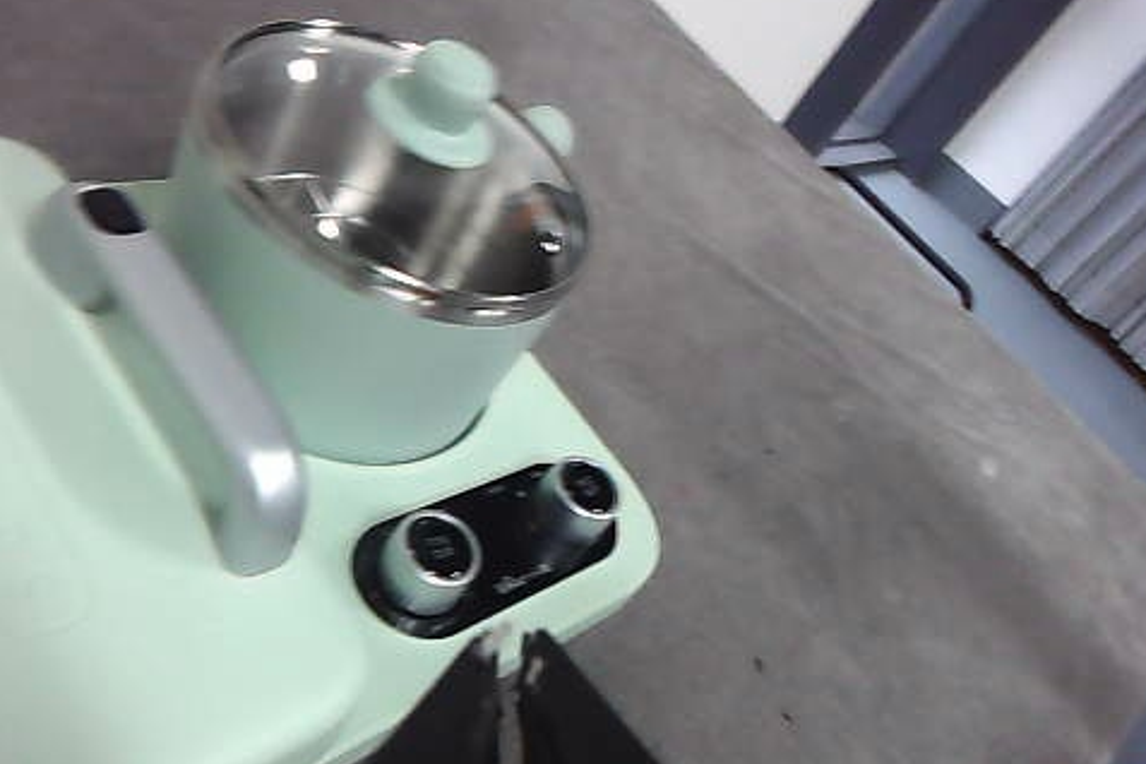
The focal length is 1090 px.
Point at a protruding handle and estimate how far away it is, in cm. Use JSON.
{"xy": [99, 251], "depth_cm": 33.3}
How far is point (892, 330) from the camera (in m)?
0.842
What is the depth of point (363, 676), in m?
0.323
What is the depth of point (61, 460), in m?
0.321
